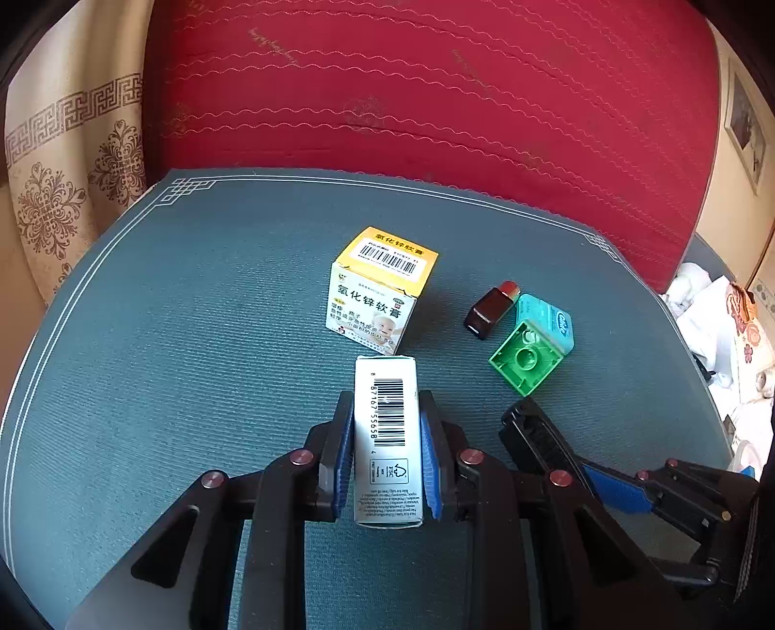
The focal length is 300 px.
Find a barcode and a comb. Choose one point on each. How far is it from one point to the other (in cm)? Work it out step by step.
Barcode: at (386, 436), depth ≈ 9.8 cm
Comb: at (538, 436), depth ≈ 13.0 cm
Gap across the image ≈ 8.0 cm
Depth gap = 13.0 - 9.8 = 3.2 cm
Straight-line distance = √(gap across the image² + depth gap²) = √(8.0² + 3.2²) = 8.6 cm
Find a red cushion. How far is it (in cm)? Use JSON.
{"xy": [412, 97], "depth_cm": 35.8}
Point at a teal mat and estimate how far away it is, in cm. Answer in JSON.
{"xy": [194, 339], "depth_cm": 15.4}
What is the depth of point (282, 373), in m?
0.153
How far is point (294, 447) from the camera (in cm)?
12.7
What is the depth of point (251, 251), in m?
0.220
